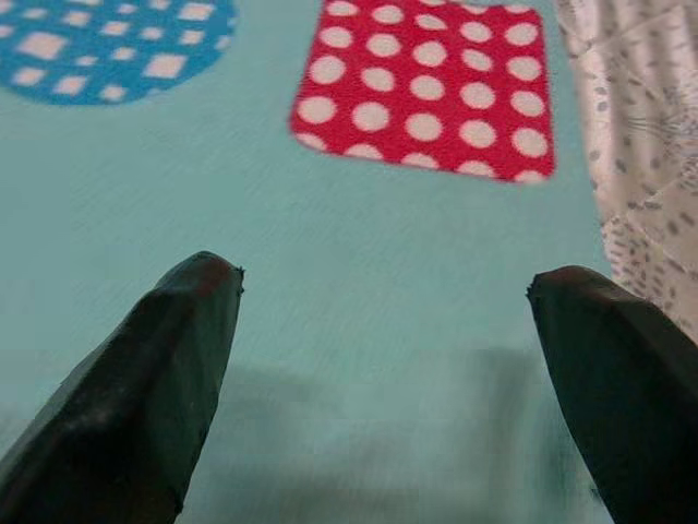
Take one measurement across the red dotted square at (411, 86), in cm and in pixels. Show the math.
Physical span ≈ 13.5 cm
Opposite edges: (303, 79), (547, 96)
Span in pixels = sqrt((547 - 303)^2 + (96 - 79)^2) = 245 px
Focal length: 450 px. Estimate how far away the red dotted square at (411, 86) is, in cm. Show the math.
Distance = focal length * physical span / span in pixels = 450 * 13.5 / 245 = 24.8 cm
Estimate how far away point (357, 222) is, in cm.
19.1
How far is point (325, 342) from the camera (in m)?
0.159
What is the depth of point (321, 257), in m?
0.180
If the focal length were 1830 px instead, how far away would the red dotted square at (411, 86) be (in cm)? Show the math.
Distance = focal length * physical span / span in pixels = 1830 * 13.5 / 245 = 100.8 cm
